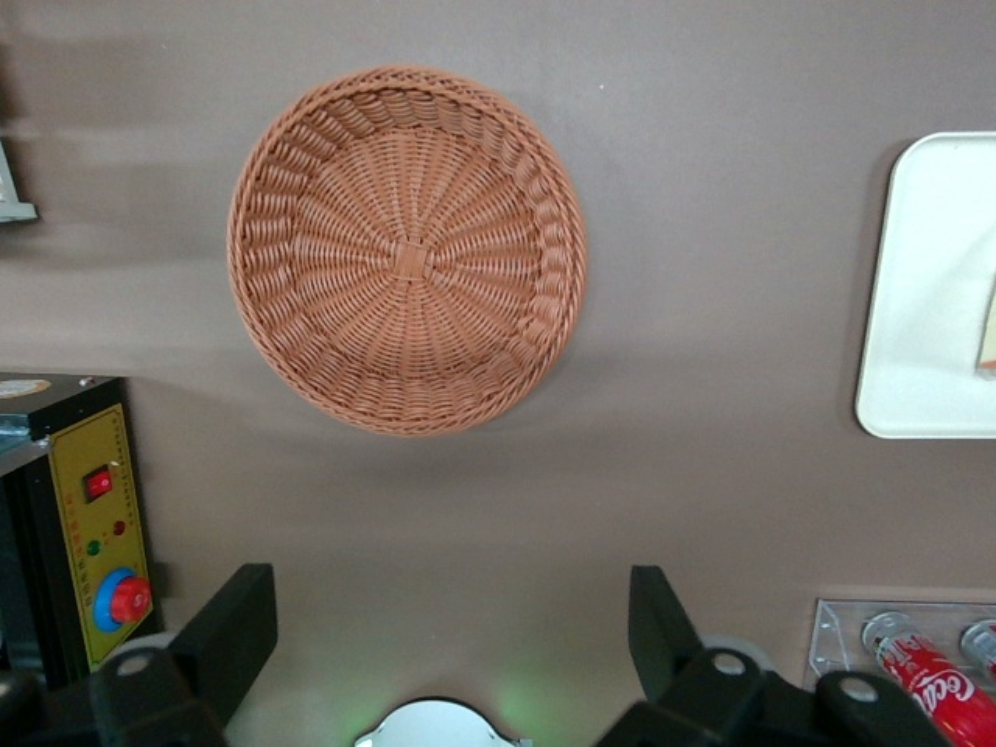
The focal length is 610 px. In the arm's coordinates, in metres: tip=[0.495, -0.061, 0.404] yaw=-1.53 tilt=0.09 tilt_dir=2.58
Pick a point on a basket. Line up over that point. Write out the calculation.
Basket: at (408, 251)
Spot straight below the gripper: (507, 336)
Gap right in the picture: about -0.087 m
Gap up in the picture: about 0.076 m
Picture right, in the arm's axes = (cos(yaw), sin(yaw)) = (cos(-1.53), sin(-1.53)) = (0.041, -0.999)
Picture up, in the arm's axes = (-sin(yaw), cos(yaw)) = (0.999, 0.041)
Move = gap right * picture right + gap up * picture up = -0.087 * (0.041, -0.999) + 0.076 * (0.999, 0.041) = (0.072, 0.090) m
New position = tip + move = (0.495, -0.061) + (0.072, 0.090) = (0.567, 0.029) m
Distance to move = sqrt(0.072^2 + 0.090^2) = 0.115 m
Lined up before the move (within 0.02 m)? 0.115 >= 0.02, so no
